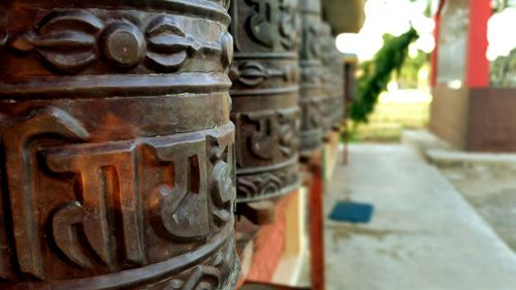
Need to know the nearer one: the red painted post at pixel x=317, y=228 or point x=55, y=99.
point x=55, y=99

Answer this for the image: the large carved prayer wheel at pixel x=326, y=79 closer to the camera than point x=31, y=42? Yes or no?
No

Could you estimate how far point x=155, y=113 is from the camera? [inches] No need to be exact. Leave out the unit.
72

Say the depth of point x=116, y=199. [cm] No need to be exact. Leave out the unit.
182

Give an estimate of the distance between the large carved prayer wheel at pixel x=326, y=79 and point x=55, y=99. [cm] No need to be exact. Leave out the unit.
179

